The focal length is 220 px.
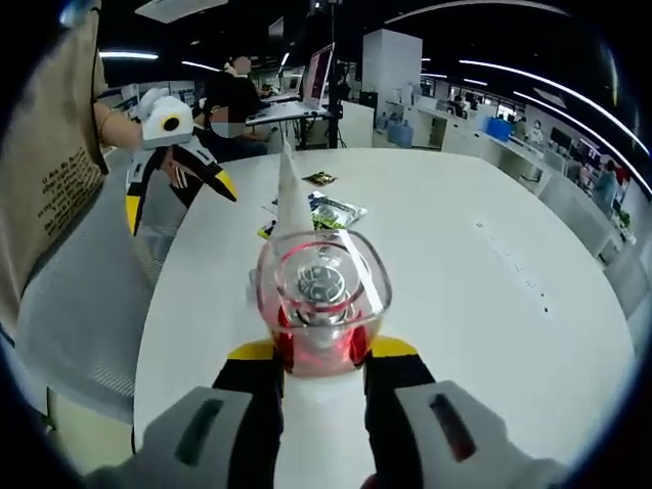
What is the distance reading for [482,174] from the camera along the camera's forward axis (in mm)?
609

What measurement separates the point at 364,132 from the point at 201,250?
82.23 inches

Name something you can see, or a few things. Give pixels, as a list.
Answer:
- grey chair [90, 296]

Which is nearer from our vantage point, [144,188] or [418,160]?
[144,188]

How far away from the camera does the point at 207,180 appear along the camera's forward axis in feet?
0.866

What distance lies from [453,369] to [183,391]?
0.284 metres

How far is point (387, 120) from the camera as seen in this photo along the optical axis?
10.971 feet

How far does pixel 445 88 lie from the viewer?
12.271 ft

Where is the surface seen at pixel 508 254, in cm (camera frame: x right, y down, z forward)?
(34.6, 1.9, 30.0)

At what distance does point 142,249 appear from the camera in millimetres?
276

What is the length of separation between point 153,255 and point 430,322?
17.39 inches

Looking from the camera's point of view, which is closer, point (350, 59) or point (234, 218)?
point (234, 218)

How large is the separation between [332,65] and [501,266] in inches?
27.30

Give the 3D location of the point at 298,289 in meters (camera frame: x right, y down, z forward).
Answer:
(-0.009, 0.015, 0.072)

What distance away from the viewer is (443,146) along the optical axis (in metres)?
2.396

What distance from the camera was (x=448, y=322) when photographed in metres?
0.215

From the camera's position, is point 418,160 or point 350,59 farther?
point 350,59

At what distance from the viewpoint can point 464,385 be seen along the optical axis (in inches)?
6.09
